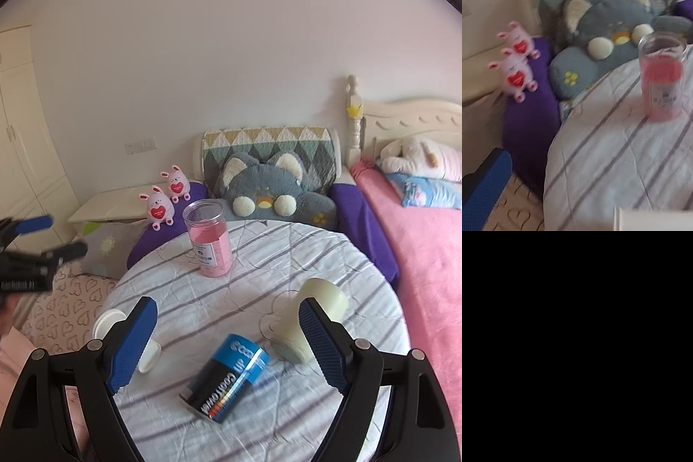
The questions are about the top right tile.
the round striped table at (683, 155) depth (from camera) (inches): 12.0
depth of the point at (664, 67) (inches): 11.0
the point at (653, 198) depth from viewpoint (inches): 11.0
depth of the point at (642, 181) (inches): 11.9
